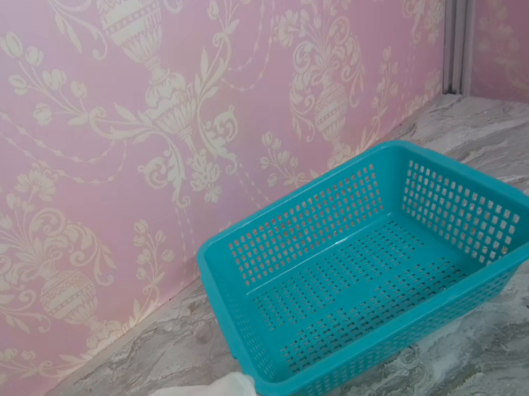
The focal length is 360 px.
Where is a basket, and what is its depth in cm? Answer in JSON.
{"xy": [372, 261], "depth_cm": 54.4}
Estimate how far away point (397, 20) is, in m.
0.682
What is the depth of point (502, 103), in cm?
69.4
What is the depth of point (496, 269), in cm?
35.3
